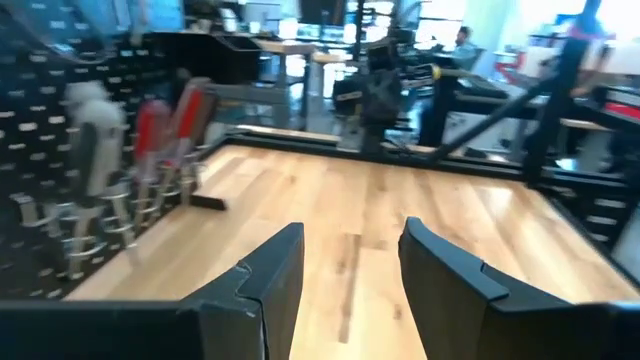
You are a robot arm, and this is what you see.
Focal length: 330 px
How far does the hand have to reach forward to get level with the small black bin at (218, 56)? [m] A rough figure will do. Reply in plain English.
Looking down the gripper's axis, the fingertips are behind the small black bin at (218, 56) by 0.32 m.

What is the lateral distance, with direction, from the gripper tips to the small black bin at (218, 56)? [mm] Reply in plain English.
Measured sideways from the fingers, the position of the small black bin at (218, 56) is 137 mm to the left.

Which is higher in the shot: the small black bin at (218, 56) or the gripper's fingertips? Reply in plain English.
The small black bin at (218, 56) is higher in the shot.

